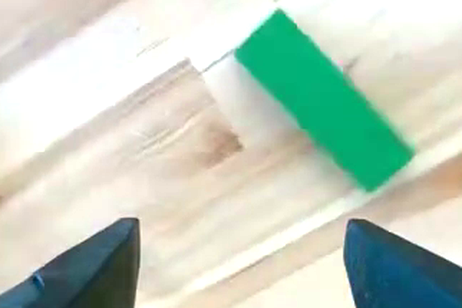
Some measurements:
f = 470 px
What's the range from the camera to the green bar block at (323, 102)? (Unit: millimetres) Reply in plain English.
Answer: The distance from the camera to the green bar block at (323, 102) comes out to 172 millimetres.
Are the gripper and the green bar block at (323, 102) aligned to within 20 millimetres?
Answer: No
